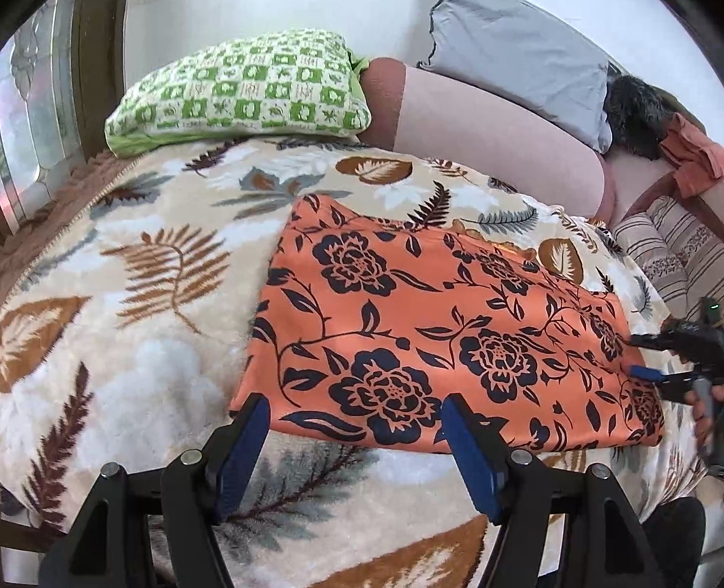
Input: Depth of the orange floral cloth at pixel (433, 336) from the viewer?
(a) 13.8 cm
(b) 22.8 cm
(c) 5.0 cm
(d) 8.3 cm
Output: b
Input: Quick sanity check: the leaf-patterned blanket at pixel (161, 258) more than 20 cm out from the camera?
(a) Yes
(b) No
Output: a
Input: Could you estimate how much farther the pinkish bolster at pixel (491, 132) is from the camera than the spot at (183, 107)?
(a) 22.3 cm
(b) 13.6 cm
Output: a
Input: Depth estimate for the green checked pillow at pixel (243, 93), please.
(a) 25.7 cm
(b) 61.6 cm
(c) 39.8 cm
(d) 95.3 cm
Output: c
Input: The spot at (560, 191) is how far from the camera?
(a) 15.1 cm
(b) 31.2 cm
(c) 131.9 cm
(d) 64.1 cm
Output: d
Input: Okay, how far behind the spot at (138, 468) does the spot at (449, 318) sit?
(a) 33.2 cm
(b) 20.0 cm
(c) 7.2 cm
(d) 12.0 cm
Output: d
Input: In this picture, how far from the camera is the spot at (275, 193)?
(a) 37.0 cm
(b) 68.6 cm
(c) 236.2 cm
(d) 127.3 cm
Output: a
